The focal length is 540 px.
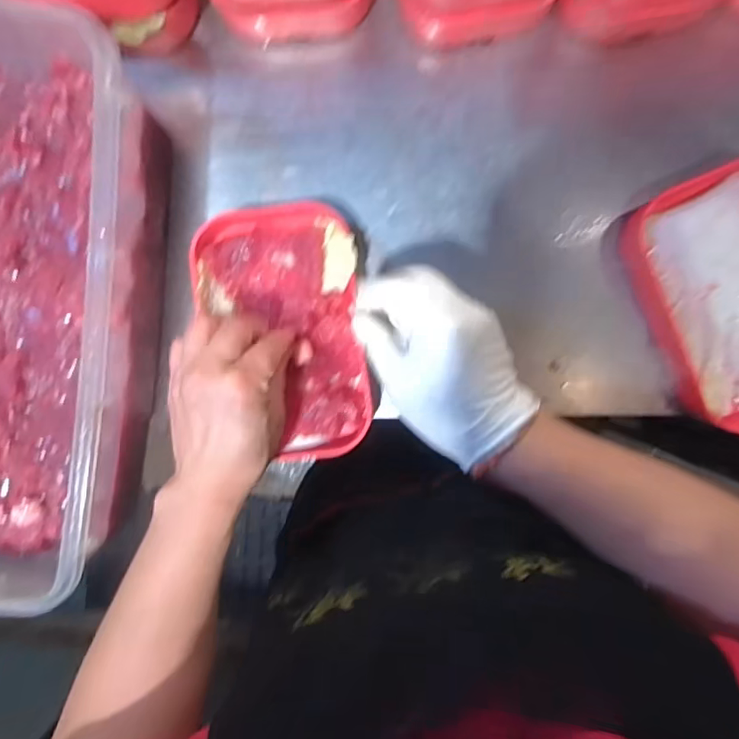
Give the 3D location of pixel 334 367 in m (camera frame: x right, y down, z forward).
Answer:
(-0.027, -0.001, 0.420)

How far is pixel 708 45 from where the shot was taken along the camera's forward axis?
436 mm

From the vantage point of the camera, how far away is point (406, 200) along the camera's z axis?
0.431 metres

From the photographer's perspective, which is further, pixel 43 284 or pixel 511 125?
pixel 511 125

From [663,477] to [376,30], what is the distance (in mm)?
385

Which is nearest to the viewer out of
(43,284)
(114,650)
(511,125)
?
(114,650)

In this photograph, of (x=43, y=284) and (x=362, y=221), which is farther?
(x=362, y=221)

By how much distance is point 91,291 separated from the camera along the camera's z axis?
0.317 m

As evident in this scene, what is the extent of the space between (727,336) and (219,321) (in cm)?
37.3

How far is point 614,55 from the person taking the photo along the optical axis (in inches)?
17.11

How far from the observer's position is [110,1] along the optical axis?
0.374m

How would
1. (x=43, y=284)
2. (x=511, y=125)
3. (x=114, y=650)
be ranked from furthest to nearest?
1. (x=511, y=125)
2. (x=43, y=284)
3. (x=114, y=650)

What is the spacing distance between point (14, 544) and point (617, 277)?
0.495 metres

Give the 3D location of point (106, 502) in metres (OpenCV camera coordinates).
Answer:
(-0.187, 0.094, 0.378)

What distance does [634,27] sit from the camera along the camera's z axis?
410 millimetres

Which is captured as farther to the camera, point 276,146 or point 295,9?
point 276,146

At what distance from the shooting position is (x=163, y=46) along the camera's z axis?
1.377ft

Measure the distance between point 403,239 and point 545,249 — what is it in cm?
11.5

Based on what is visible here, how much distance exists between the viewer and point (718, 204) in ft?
1.322

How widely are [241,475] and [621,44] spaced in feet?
1.436

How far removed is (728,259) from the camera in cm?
39.7

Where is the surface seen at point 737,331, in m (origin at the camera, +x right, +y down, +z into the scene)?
(0.275, -0.028, 0.405)

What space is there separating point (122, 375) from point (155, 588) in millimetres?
147
